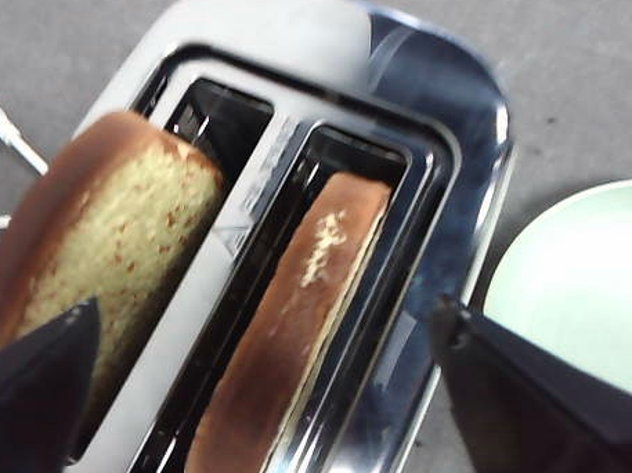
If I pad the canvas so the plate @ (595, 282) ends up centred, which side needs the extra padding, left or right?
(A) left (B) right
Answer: (B)
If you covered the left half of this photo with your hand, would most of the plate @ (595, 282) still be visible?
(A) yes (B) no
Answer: (A)
